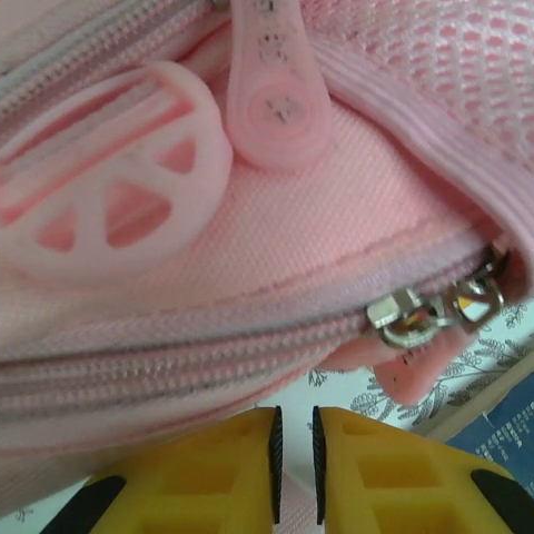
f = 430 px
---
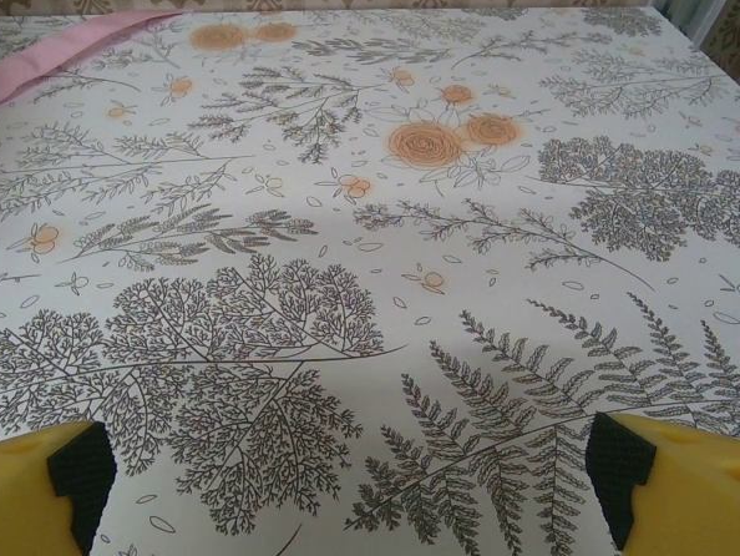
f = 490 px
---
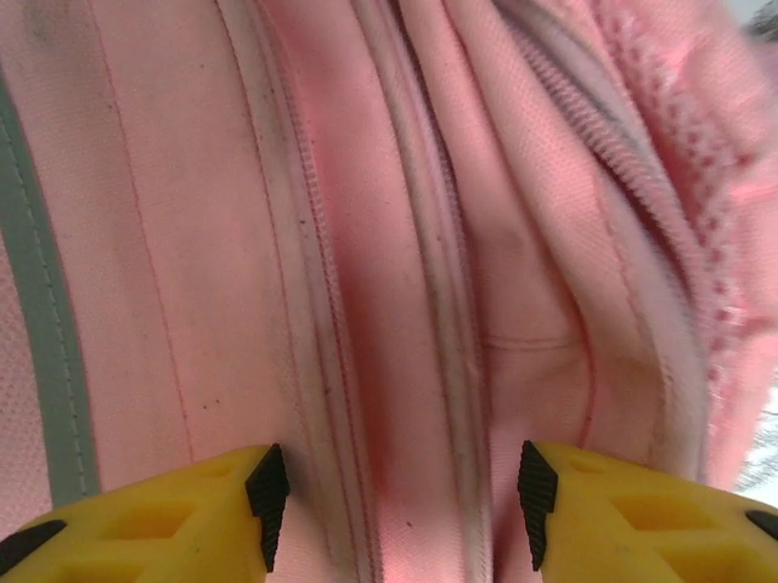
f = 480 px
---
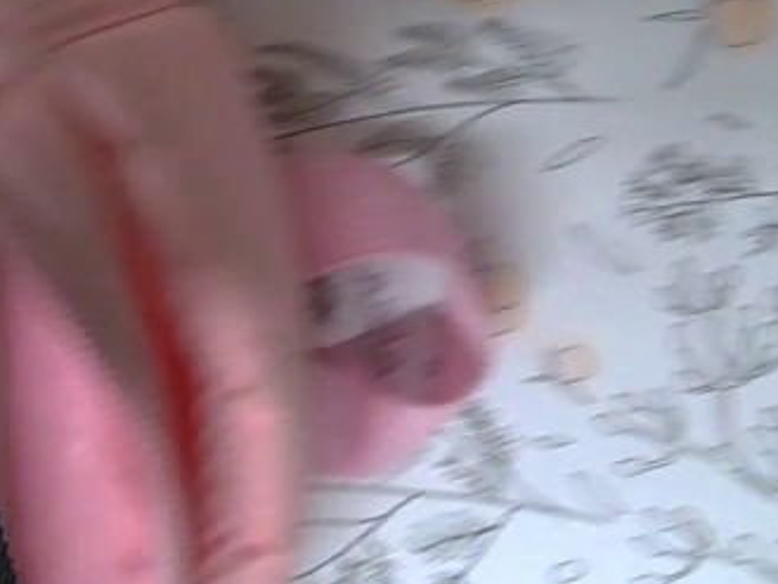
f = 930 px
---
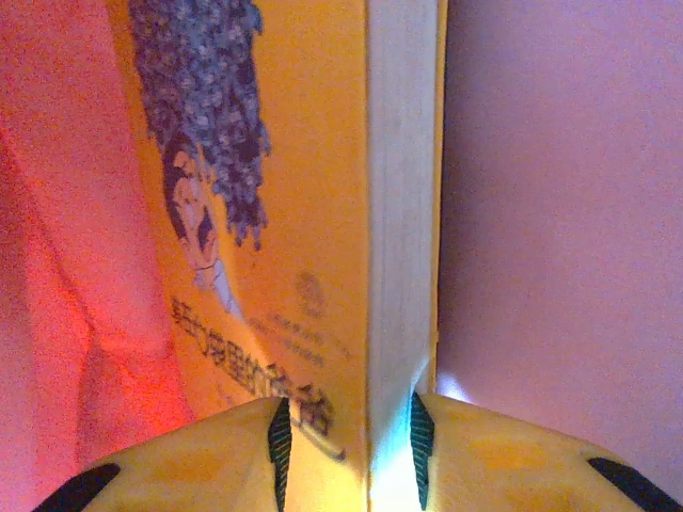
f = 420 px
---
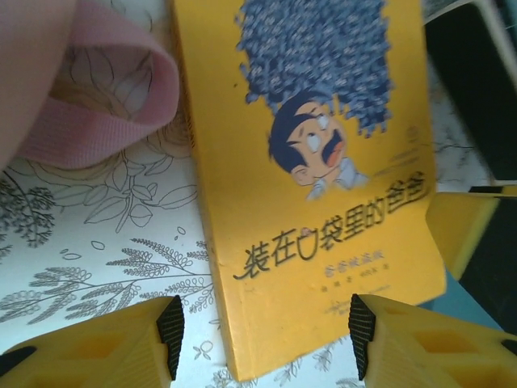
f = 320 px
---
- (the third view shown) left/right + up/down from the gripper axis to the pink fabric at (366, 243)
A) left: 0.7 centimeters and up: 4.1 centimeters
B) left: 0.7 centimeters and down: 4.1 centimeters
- A
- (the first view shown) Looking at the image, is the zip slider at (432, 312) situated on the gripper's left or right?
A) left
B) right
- B
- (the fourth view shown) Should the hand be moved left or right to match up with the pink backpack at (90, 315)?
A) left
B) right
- A
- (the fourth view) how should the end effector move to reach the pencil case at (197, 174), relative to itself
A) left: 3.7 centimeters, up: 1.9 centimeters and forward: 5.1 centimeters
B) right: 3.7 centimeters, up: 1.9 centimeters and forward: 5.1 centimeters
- A
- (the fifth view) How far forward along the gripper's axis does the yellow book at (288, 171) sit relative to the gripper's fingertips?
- 1.7 centimeters
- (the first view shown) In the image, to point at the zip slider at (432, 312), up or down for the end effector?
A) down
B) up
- B
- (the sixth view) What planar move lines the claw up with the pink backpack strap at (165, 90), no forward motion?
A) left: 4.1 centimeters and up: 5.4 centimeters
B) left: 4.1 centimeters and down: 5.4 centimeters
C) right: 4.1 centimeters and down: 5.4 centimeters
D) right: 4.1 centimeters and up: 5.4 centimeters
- A
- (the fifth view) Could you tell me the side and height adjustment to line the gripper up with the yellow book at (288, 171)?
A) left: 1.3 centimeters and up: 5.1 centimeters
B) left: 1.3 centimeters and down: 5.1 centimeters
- A
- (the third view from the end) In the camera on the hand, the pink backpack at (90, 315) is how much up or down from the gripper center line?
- up: 0.7 centimeters
